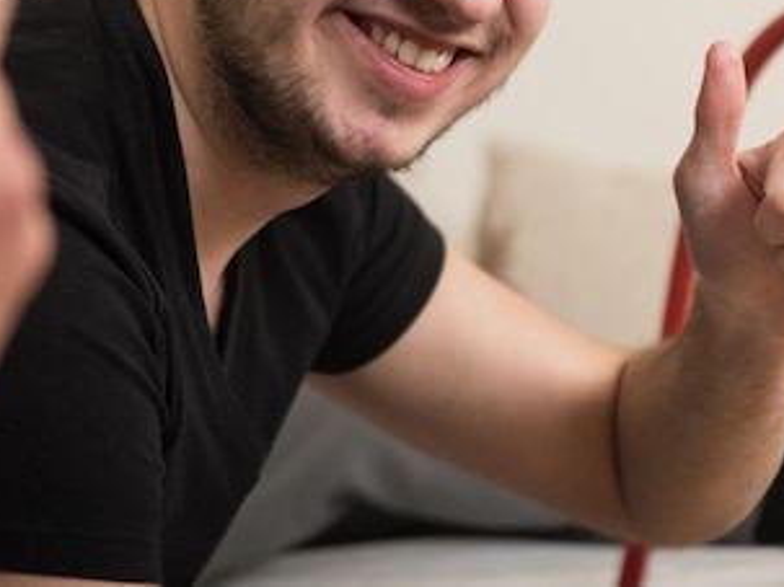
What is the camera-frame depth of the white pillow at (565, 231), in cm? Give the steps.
Edges: (477, 226), (669, 268)
Physical size across the view ≈ 10.9 cm
Size in the image = √((669 - 477)² + (268 - 226)²) = 197 px
Focal length ≈ 3730 px
Depth = focal length · physical size / size in the image = 3730 · 10.9 / 197 = 206.4 cm
